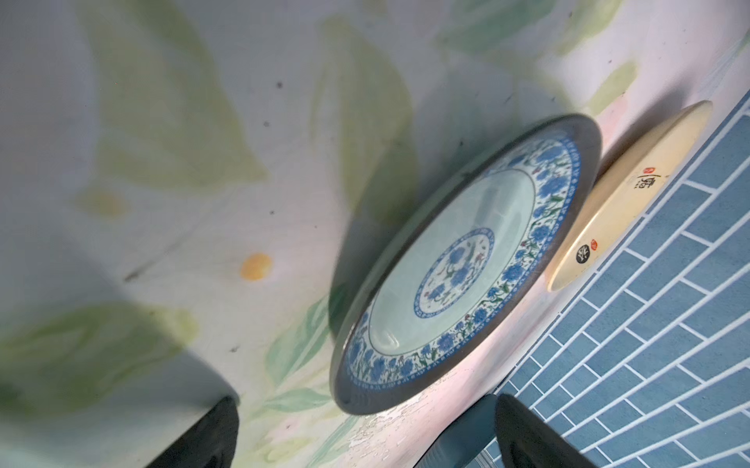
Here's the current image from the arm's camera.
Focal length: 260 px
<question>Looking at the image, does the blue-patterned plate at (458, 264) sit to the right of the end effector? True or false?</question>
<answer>True</answer>
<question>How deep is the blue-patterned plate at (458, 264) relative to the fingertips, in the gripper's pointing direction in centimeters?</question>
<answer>5.2 centimeters</answer>
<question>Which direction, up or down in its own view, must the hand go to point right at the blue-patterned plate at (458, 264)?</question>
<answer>Up</answer>
